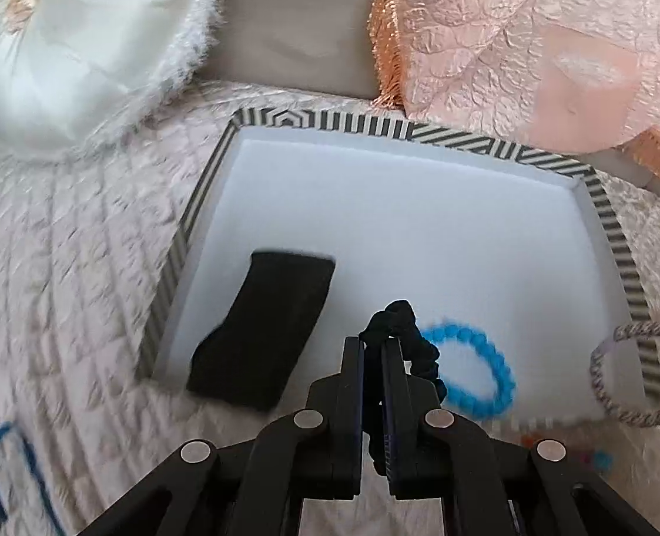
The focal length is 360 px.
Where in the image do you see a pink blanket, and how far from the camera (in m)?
(579,9), 0.213 m

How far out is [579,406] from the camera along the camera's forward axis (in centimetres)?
18.9

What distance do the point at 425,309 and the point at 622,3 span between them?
35.4 cm

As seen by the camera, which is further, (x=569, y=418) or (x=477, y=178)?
(x=477, y=178)

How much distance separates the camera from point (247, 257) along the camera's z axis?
242 mm

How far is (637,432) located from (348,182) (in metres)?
0.305

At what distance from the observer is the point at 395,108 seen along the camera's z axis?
1.178ft

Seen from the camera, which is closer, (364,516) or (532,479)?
(532,479)

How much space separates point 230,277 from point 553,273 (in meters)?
0.239

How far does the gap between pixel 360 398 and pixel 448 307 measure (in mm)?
153

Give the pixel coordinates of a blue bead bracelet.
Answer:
(482,350)

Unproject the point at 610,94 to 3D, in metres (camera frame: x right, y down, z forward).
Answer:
(0.268, -0.172, 0.245)

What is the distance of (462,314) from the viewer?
224mm

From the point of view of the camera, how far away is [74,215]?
0.859 ft

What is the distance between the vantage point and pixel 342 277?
9.28 inches

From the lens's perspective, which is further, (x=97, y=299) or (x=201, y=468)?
(x=97, y=299)

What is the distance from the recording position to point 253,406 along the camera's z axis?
16.0 cm

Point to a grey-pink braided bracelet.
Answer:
(632, 379)

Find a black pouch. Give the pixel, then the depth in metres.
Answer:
(268, 326), 0.180 metres

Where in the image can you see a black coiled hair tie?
(403, 332)

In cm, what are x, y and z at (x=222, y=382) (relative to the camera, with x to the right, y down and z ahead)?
(-5.2, 5.4, 16.0)

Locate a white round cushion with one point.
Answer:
[91,15]

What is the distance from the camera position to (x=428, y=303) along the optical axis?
22.8 cm
